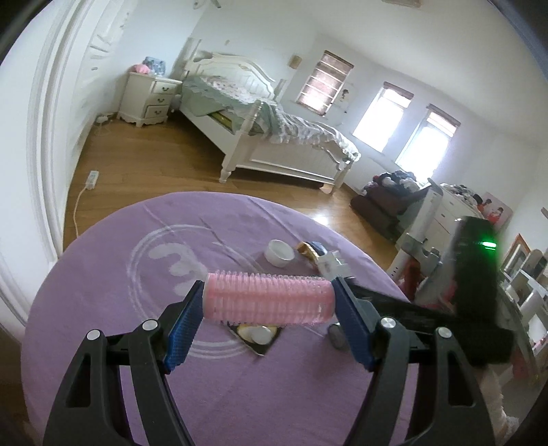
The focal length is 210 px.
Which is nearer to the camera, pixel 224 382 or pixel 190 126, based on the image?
pixel 224 382

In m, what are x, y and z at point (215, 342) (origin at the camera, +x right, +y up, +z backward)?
(-0.045, -0.095, -0.155)

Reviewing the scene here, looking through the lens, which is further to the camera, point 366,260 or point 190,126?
point 190,126

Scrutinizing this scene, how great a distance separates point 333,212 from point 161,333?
7.989ft

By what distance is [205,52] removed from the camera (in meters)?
2.245

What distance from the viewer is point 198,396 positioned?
0.111 meters

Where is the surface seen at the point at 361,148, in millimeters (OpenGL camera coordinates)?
(1725, 1510, -3477)

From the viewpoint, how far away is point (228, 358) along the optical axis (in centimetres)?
14.9

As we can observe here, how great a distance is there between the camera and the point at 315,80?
3.451m

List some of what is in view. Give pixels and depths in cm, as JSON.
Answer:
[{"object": "black foil packet", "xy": [256, 338], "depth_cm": 17.7}, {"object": "bristly pink hair roller", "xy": [269, 298], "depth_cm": 10.3}]

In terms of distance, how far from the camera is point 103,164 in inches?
44.00

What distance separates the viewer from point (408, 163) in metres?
2.958

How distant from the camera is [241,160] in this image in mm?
1648

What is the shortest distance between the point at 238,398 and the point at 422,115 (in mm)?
4301

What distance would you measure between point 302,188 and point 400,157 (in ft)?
7.041

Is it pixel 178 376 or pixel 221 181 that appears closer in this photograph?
pixel 178 376

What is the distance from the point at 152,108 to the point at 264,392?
8.820 feet

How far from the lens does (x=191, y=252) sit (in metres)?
0.216
